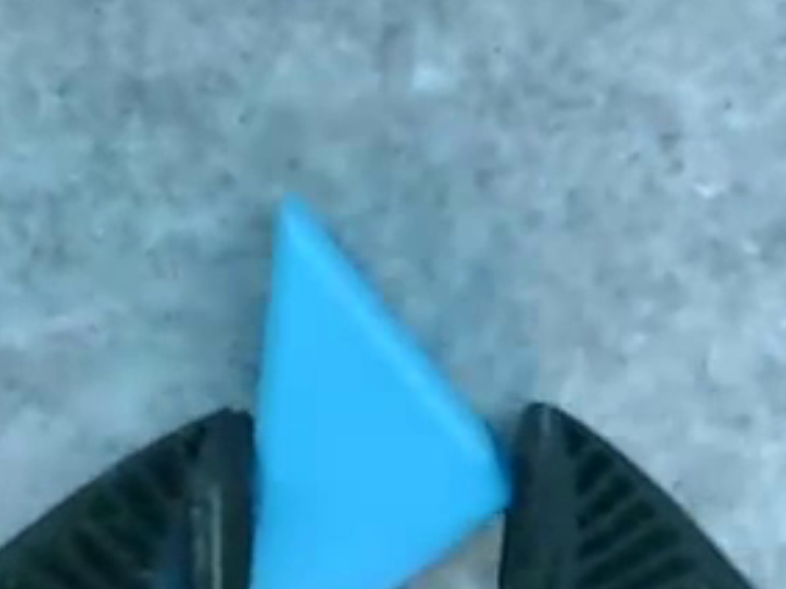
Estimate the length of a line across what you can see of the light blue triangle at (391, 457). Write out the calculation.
Actual span ≈ 2.2 cm
Edges: (255, 445), (504, 467)
Apparent span = √((504 - 255)² + (467 - 445)²) = 250 px
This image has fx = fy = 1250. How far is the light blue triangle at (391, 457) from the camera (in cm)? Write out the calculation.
Depth = focal length × actual span / apparent span = 1250 × 2.2 / 250 = 11.0 cm
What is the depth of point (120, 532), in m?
0.103
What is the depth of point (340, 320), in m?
0.109
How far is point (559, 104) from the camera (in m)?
0.115
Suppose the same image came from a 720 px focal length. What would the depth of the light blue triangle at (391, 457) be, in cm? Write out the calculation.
Depth = focal length × actual span / apparent span = 720 × 2.2 / 250 = 6.3 cm
